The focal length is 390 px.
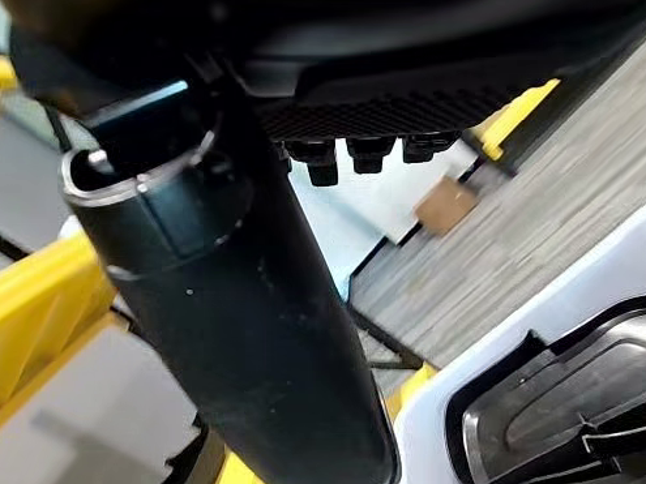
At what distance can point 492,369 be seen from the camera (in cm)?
42.9

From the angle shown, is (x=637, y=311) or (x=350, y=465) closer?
(x=350, y=465)

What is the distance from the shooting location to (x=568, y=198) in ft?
4.528

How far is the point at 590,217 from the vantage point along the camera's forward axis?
121.8 cm

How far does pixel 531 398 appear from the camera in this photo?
0.391 meters

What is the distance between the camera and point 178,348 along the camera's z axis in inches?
2.41

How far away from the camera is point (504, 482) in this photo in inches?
14.15

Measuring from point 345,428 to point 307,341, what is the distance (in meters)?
0.019

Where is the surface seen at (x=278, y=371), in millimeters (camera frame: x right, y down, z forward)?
(-7, 21, 62)

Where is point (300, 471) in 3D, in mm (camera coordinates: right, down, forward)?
(-4, 42, 69)

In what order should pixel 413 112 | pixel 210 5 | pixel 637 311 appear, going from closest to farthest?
1. pixel 210 5
2. pixel 413 112
3. pixel 637 311

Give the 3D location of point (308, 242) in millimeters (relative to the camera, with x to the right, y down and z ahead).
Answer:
(-2, 0, 65)

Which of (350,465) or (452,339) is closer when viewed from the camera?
(350,465)

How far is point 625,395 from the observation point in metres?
0.322

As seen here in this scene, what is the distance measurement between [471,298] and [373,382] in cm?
153.7

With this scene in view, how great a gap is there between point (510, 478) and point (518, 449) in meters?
0.028

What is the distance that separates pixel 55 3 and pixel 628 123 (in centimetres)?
173.4

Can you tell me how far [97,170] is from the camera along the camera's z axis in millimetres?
57

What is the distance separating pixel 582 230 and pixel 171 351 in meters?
1.417

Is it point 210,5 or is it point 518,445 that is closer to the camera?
point 210,5

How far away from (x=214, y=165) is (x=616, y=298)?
17.84 inches

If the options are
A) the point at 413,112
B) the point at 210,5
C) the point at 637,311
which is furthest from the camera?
the point at 637,311

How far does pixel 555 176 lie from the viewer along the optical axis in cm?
155.3
